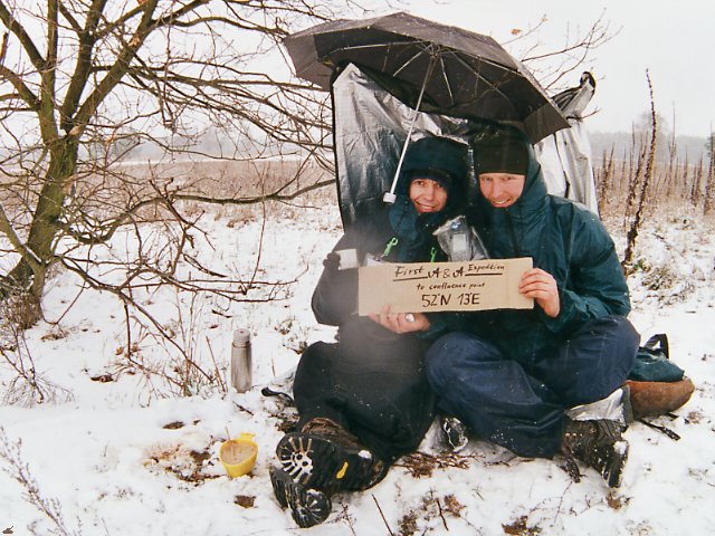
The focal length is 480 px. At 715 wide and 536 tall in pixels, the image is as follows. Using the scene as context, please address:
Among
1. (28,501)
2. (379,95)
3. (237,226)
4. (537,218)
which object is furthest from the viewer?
(237,226)

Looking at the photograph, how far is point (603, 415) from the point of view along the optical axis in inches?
92.5

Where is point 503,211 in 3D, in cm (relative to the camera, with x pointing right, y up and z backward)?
(74, 29, -246)

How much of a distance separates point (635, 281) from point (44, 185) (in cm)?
637

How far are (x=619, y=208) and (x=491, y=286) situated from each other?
348 inches

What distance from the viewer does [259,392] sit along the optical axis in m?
3.02

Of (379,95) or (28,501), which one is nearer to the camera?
(28,501)

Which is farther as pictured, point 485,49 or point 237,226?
point 237,226

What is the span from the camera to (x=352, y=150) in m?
2.96

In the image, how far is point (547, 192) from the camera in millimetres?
2645

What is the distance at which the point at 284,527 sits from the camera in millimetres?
1905

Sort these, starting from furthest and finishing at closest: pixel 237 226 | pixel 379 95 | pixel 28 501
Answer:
pixel 237 226 > pixel 379 95 > pixel 28 501

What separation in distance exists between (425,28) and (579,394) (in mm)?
1852

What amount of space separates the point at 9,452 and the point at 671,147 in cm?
1146

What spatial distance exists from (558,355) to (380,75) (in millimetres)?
1857

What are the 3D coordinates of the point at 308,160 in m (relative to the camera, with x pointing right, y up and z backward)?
(-0.40, 0.89, -3.97)

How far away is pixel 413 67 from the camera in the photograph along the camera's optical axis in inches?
115

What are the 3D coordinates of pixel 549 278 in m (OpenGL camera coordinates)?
(0.84, -0.05, -2.12)

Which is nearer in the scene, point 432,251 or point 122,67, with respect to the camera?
point 432,251

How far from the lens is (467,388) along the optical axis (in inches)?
87.6

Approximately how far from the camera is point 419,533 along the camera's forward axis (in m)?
1.92

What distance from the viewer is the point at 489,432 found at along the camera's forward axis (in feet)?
7.35

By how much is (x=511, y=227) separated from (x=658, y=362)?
128 cm
